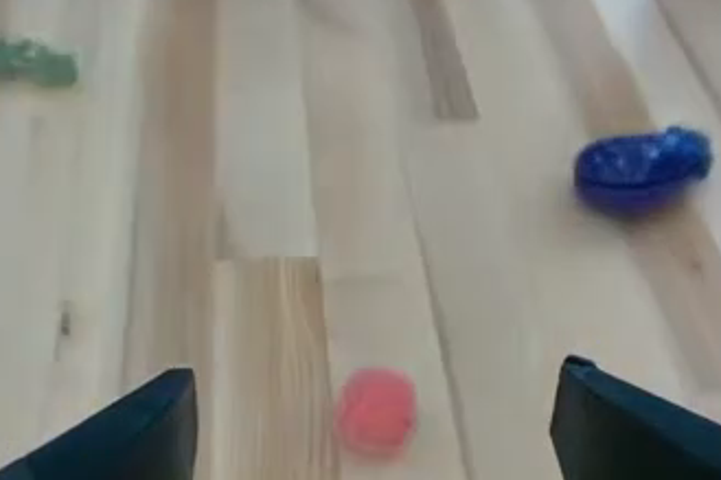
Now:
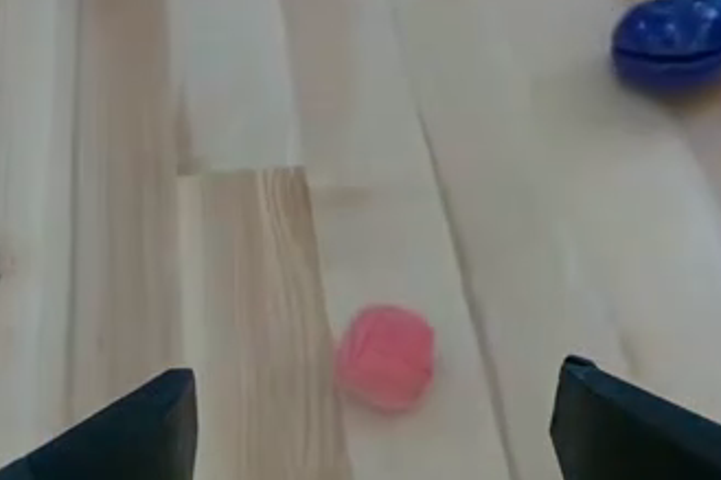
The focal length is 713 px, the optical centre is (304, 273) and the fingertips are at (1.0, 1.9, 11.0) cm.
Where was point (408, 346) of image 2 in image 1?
[393, 403]
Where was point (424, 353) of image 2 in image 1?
[407, 409]
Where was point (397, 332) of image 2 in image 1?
[385, 390]
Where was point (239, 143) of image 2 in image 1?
[267, 236]
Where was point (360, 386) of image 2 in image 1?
[353, 435]
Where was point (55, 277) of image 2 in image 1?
[113, 336]
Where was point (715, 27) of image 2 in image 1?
[656, 164]
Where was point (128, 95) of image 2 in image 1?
[179, 195]
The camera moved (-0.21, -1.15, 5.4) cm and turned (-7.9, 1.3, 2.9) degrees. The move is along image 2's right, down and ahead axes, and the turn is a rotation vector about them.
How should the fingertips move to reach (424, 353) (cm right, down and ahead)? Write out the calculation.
Same point in image 1: (407, 409)
Lens distortion: small
Without the rotation = (407, 409) rotated by (7.9, -1.3, -2.9) degrees = (393, 304)
Shift in y = 304 − 353 = -49 px
Pixels from centre = 304 − 273 = 31 px
Depth = (focal length × move down − pixels from centre × move ahead) ÷ shift = (713 × (-1.15) − 31 × 5.4) ÷ (-49) = (-819.95 − 167.4) ÷ (-49) = -987.35 ÷ (-49) = 20.2 cm
Right of the camera = (x − centre x) × depth ÷ focal length = (424 − 304) × 20.2 ÷ 713 = 3.4 cm
Down from the camera = (y − centre y) × depth ÷ focal length = (353 − 273) × 20.2 ÷ 713 = 2.3 cm
From the fingertips = (right, down, depth) − fingertips = (3.4, 2.3, 20.2) − (1.0, 1.9, 11.0) = (2.4, 0.4, 9.2) cm
Would closing now pinch that exact spot? no
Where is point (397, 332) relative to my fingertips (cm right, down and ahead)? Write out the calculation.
Same point in image 1: (385, 390)
Lens distortion: small
Without the rotation = (385, 390) rotated by (7.9, -1.3, -2.9) degrees = (371, 287)
Shift in y = 287 − 332 = -45 px
Pixels from centre = 287 − 273 = 14 px
Depth = (focal length × move down − pixels from centre × move ahead) ÷ shift = (713 × (-1.15) − 14 × 5.4) ÷ (-45) = (-819.95 − 75.6) ÷ (-45) = -895.55 ÷ (-45) = 19.9 cm
Right of the camera = (x − centre x) × depth ÷ focal length = (397 − 304) × 19.9 ÷ 713 = 2.6 cm
Down from the camera = (y − centre y) × depth ÷ focal length = (332 − 273) × 19.9 ÷ 713 = 1.6 cm
From the fingertips = (right, down, depth) − fingertips = (2.6, 1.6, 19.9) − (1.0, 1.9, 11.0) = (1.6, -0.3, 8.9) cm
Would closing now pinch that exact spot? no
